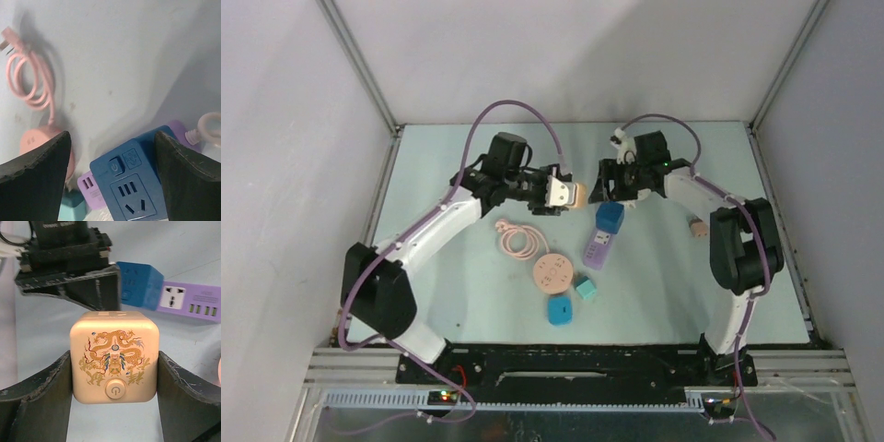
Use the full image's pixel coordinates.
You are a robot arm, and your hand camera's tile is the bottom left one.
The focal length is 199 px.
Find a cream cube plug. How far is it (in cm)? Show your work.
Position in the image: (114, 341)
Edge pixels: (71, 357), (157, 357)
Apparent span = 157 - 71 = 86 px
Physical span ~ 5.4 cm
Distance = focal length * physical span / apparent span = 199 * 5.4 / 86 = 12.5 cm
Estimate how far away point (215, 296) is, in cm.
27.9
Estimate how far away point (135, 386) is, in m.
0.128
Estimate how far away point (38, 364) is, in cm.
48.8
